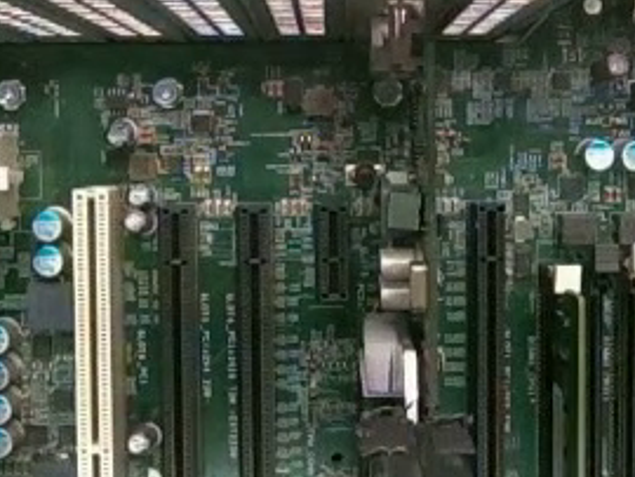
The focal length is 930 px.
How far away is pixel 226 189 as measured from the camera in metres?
0.248

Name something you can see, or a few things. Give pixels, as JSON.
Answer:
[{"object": "gpu", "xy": [396, 400]}]

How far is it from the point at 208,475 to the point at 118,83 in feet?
0.352

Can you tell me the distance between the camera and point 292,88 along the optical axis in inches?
9.59

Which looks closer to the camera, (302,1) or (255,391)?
(302,1)

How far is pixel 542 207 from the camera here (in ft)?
0.810

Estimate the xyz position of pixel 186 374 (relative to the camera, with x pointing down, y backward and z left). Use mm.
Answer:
(36, -251, 34)

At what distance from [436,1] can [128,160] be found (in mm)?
108

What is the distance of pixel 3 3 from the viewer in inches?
6.88

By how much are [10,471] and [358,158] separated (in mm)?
125

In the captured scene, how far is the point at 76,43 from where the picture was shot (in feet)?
0.804

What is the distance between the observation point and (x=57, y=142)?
0.811ft

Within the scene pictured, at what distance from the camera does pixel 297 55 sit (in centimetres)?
24.4

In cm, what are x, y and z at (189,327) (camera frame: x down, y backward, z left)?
(2.3, -24.8, 3.4)

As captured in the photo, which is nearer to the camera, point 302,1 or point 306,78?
point 302,1

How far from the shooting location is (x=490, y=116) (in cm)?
24.5

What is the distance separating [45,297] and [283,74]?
8.5 cm
